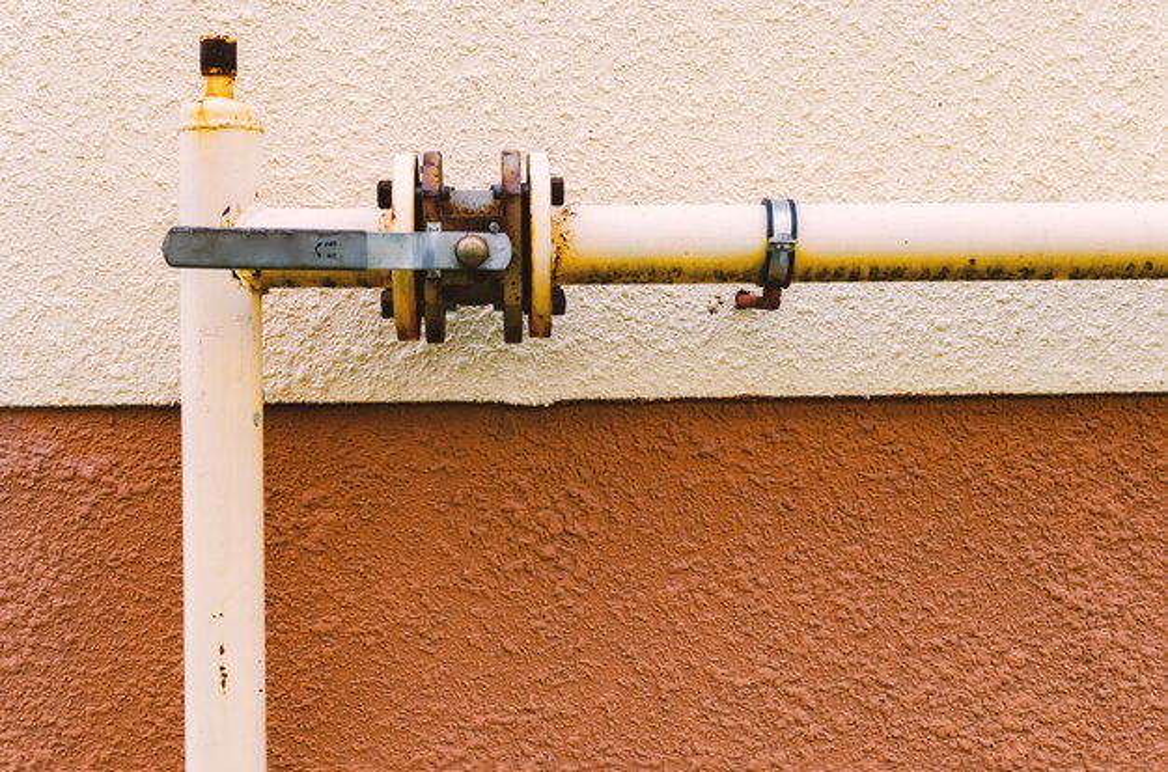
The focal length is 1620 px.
Which is at less depth: the pipe flange at x=540, y=245 or the surface at x=911, y=502? -> For the pipe flange at x=540, y=245 versus the surface at x=911, y=502, closer to the camera is the pipe flange at x=540, y=245.
distance camera the vertical white pipe at x=219, y=448
Use m. -> The camera's distance to the vertical white pipe at x=219, y=448 comes out to 1.37 m.
Report the depth value at the surface at x=249, y=433. Use m. -> From the lens, the surface at x=249, y=433 is about 1.38 m away.
Which sits closer to the camera, the surface at x=681, y=269 or the surface at x=1073, y=614, in this frame? -> The nearer to the camera, of the surface at x=681, y=269 and the surface at x=1073, y=614, is the surface at x=681, y=269.
Judging from the image, how far is the vertical white pipe at x=219, y=448 from the pipe flange at x=540, y=245? Use m. -> The 3D distance between the vertical white pipe at x=219, y=448 and the pipe flange at x=540, y=245 comes to 0.33 m.
How much distance lies between the surface at x=1073, y=614 and the surface at x=911, y=502, point to point? Use m. -> Measured point to point, the surface at x=1073, y=614 and the surface at x=911, y=502 are 0.20 m apart.
